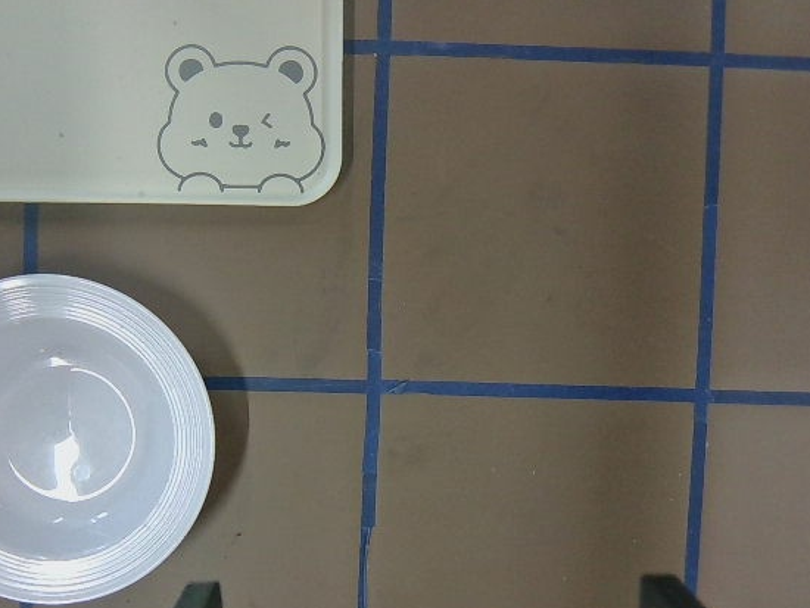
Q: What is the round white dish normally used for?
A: Serving or holding food
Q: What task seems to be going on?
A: Tabletop pick-and-place with dishware
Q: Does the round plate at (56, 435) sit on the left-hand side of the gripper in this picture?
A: yes
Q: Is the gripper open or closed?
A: Open
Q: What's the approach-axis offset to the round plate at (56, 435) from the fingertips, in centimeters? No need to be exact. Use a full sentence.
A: The gripper's remaining advance to be level with the round plate at (56, 435) is 32 cm.
